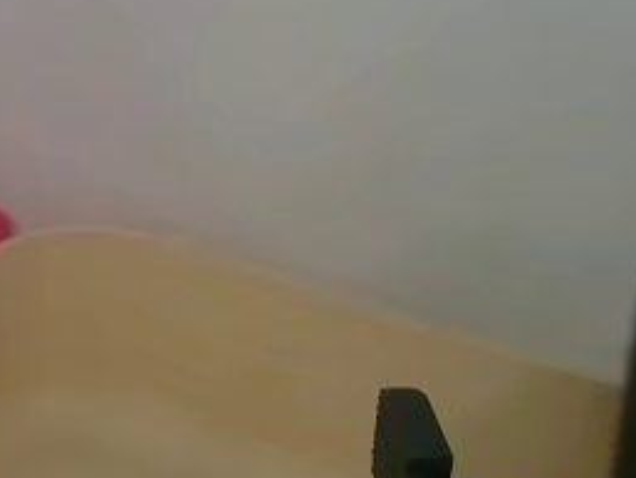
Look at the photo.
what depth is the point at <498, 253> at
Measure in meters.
0.405
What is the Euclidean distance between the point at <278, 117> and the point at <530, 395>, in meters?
0.140
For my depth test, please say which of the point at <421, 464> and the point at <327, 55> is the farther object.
point at <327, 55>
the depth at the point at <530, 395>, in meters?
0.365
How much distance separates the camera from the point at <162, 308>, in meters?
0.351
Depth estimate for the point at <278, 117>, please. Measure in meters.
0.391
